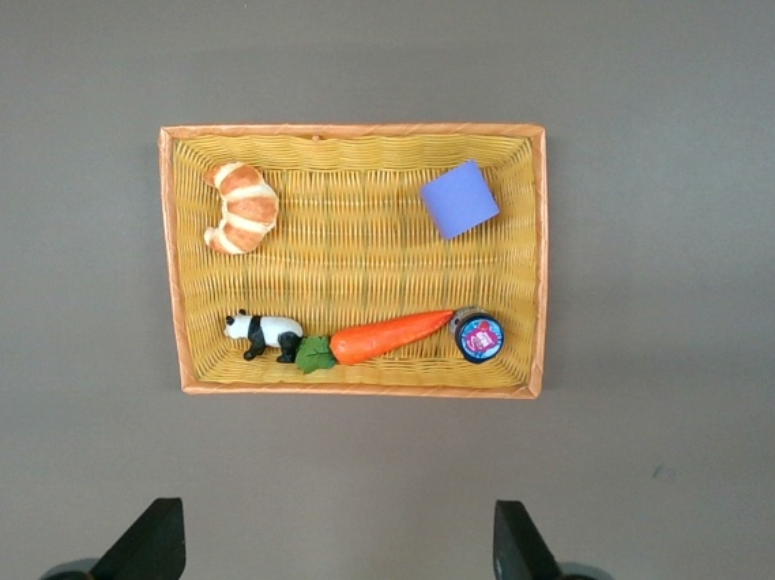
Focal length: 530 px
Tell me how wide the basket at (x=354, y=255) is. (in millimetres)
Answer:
278 millimetres
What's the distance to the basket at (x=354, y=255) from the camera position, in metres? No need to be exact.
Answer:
0.61 metres
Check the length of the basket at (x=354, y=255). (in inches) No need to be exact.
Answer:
16 inches
